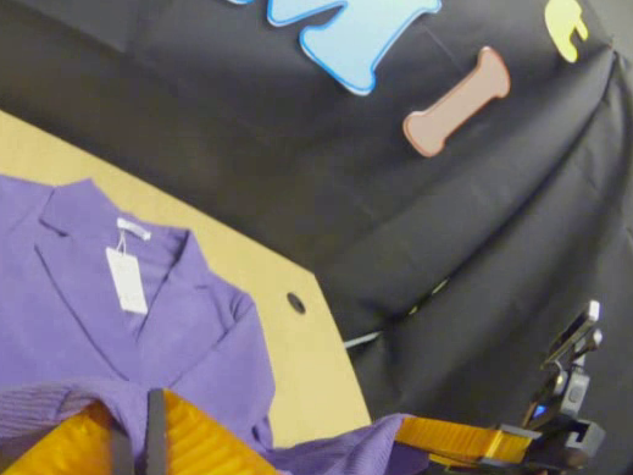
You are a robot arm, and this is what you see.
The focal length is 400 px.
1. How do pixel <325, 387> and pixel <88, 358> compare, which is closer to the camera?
Pixel <88, 358>, I think.
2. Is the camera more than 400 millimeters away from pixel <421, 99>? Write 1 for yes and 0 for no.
1
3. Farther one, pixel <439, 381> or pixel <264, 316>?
Pixel <439, 381> is further away.
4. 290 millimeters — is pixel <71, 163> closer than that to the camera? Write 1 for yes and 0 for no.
0
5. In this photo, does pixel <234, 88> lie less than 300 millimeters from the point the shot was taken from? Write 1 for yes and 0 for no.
0
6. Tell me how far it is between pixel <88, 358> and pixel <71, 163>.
Best guess: 397 millimeters.
